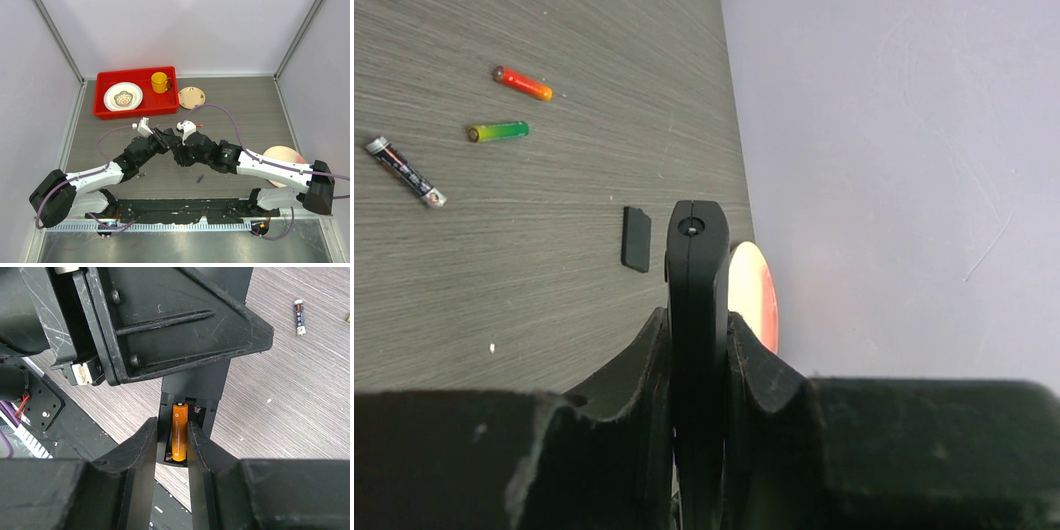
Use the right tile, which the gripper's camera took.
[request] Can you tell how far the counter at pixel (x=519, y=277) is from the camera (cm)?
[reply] Approximately 28.6 centimeters
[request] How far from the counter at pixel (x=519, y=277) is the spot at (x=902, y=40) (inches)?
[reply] Approximately 25.4 inches
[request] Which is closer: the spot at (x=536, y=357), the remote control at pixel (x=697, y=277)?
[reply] The remote control at pixel (x=697, y=277)
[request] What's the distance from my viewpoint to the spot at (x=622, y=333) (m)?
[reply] Approximately 0.378 meters
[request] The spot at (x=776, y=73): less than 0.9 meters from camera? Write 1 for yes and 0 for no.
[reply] 1
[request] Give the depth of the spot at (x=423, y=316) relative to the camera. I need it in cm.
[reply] Approximately 22.7 centimeters
